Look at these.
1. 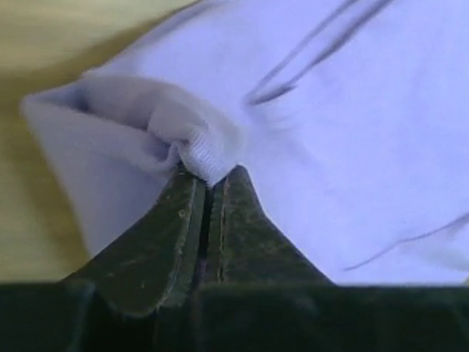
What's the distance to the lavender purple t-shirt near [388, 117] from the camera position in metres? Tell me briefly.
0.346 metres or so.
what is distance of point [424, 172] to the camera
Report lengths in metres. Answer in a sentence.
I'd estimate 0.370 metres.
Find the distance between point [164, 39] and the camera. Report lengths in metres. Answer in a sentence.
I'd say 0.260 metres.
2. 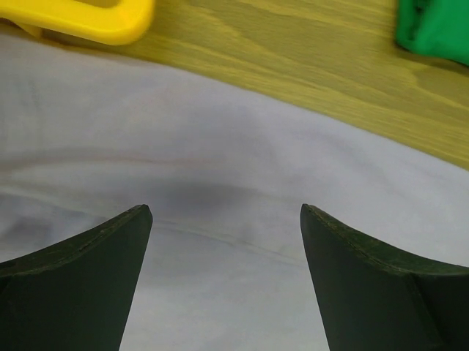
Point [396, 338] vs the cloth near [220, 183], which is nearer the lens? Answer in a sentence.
The nearer one is point [396, 338].
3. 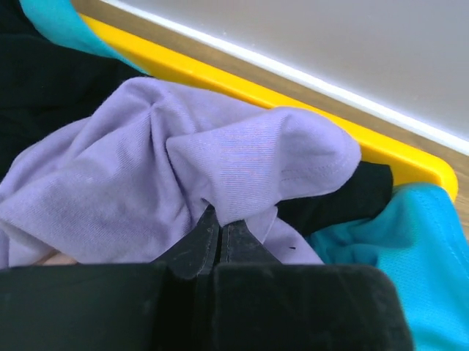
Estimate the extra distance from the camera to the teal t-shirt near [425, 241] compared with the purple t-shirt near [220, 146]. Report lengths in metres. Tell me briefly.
Something like 0.033 metres.
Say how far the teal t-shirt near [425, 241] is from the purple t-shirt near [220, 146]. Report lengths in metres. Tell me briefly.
Roughly 0.116 metres in a straight line.
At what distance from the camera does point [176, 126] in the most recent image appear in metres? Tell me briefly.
Depth: 0.126 metres.
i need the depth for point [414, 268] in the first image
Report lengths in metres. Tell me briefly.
Estimated at 0.379 metres.
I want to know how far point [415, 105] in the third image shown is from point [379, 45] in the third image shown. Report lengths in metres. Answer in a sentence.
I get 0.071 metres.
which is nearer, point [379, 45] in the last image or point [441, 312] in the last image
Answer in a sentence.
Point [441, 312] in the last image is closer to the camera.
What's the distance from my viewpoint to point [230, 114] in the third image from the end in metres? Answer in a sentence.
The depth is 0.291 metres.
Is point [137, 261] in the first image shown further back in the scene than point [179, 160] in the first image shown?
No
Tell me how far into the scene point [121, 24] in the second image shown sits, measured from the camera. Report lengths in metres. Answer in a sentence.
Its depth is about 0.120 metres.
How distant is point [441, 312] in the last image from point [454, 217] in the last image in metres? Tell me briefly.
~0.053 metres
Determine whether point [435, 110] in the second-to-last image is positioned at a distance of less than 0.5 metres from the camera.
Yes
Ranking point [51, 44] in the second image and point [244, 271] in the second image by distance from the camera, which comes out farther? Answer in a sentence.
Point [244, 271] in the second image is more distant.
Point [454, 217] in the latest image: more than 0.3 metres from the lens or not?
No
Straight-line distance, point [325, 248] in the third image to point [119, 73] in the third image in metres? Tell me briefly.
Best guess: 0.173 metres.
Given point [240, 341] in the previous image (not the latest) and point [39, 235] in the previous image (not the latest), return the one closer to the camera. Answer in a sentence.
That's point [39, 235] in the previous image (not the latest).
